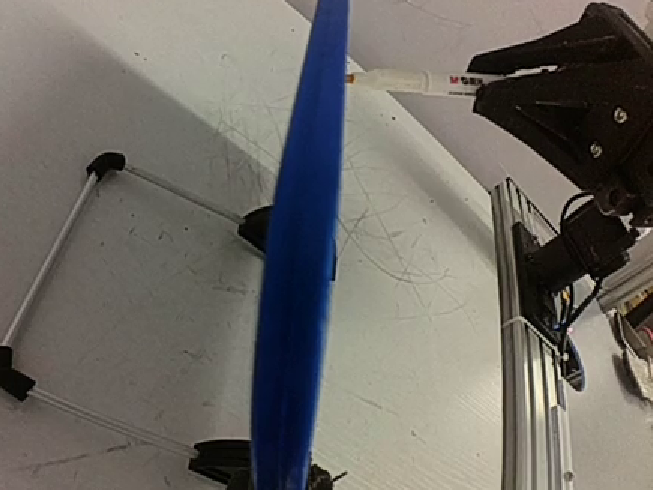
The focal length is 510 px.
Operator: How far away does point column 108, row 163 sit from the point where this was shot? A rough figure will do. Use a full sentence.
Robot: Point column 108, row 163 lies at roughly 11 inches from the camera.
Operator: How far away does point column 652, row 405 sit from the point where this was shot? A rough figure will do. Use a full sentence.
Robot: Point column 652, row 405 lies at roughly 30 inches from the camera.
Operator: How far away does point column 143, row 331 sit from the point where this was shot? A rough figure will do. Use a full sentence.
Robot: Point column 143, row 331 lies at roughly 10 inches from the camera.
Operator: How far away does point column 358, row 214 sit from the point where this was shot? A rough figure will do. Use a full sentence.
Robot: Point column 358, row 214 lies at roughly 18 inches from the camera.
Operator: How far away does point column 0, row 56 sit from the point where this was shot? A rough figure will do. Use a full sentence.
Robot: Point column 0, row 56 lies at roughly 11 inches from the camera.
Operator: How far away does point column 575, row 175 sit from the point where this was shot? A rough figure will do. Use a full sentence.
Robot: Point column 575, row 175 lies at roughly 9 inches from the camera.
